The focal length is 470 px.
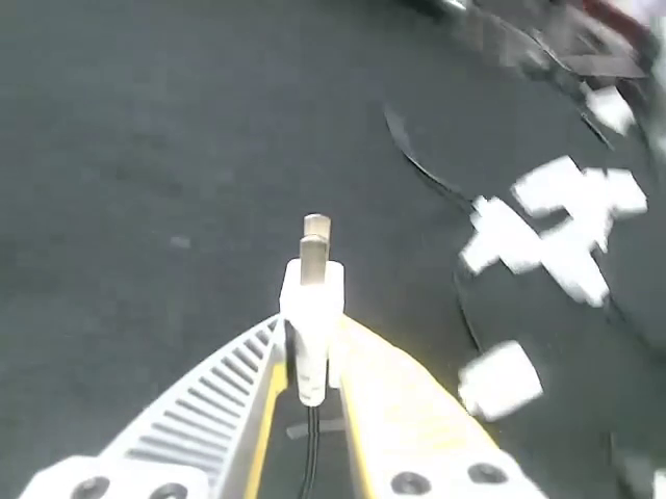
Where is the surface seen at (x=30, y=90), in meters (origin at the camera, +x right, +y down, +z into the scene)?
(-0.217, -0.114, 0.354)

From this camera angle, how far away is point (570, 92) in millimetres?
490

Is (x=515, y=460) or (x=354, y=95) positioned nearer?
(x=515, y=460)

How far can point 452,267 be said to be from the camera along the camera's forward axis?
0.395 m

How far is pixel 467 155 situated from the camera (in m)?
0.434

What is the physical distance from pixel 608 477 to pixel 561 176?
26.2 cm

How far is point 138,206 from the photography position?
13.68 inches

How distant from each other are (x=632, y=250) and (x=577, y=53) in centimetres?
22.0

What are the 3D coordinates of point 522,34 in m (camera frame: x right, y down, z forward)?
(0.211, -0.219, 0.498)

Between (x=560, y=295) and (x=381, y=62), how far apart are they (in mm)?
264

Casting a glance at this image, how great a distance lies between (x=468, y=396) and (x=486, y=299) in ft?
0.278

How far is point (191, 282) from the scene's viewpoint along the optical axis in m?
0.340

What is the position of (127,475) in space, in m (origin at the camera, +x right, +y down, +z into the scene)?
(-0.028, 0.033, 0.067)

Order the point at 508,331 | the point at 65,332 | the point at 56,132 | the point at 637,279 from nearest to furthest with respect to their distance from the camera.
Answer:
the point at 65,332
the point at 56,132
the point at 508,331
the point at 637,279

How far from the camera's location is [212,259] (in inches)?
13.72

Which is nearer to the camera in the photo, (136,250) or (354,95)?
(136,250)

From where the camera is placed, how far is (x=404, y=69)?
17.58 inches

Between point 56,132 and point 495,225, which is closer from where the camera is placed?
point 56,132

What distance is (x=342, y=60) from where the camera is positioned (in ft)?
1.417

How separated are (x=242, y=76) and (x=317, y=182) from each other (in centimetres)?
11.2

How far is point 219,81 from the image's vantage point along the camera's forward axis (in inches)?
15.53

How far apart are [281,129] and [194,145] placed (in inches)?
2.87

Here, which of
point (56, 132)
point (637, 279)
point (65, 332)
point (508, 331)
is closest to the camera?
point (65, 332)
